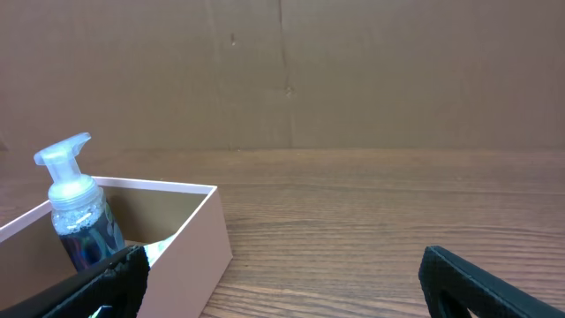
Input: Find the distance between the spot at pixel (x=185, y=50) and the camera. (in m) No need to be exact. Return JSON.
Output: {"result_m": 0.58}
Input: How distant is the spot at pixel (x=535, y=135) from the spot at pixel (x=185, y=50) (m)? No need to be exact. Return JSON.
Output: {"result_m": 0.69}
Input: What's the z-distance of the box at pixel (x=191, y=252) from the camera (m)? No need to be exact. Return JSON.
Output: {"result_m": 0.27}
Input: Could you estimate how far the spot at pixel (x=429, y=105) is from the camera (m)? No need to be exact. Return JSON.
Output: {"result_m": 0.54}
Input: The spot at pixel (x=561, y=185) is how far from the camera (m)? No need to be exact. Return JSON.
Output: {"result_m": 0.43}
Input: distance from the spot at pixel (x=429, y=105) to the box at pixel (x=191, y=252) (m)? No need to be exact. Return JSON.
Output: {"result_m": 0.50}
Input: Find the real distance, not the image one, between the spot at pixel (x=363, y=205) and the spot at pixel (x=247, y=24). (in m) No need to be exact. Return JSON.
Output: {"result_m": 0.39}
